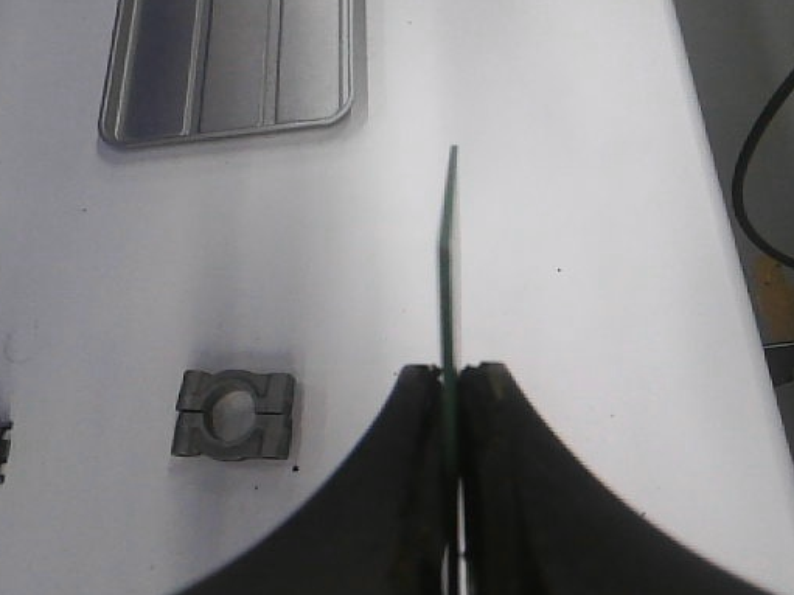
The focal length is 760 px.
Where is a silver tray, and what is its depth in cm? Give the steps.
Pixel: (233, 44)
Opposite edges: (115, 25), (350, 25)
Span in pixels = 350 - 115 = 235 px
Real span ≈ 14.1 cm
Depth = focal length * real span / span in pixels = 760 * 14.1 / 235 = 45.6 cm
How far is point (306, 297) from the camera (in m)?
0.376
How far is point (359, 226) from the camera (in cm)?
38.9
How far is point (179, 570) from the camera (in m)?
0.329
